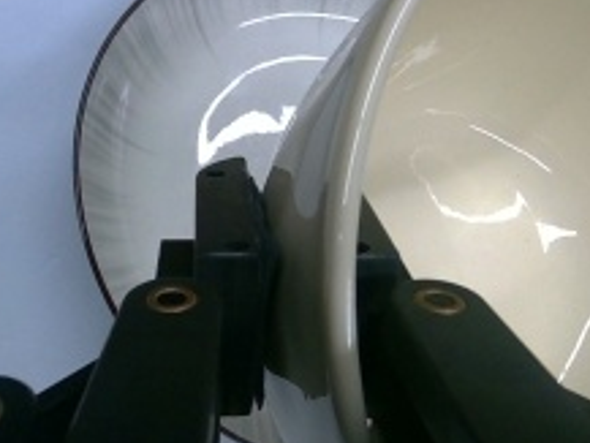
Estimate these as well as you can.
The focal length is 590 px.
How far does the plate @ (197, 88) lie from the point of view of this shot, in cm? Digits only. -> 20.6
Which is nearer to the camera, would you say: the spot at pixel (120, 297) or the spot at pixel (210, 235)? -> spot at pixel (210, 235)
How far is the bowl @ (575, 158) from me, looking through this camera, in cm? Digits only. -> 15.2
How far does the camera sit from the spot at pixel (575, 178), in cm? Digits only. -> 15.3
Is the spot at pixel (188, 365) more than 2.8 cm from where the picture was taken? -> Yes.
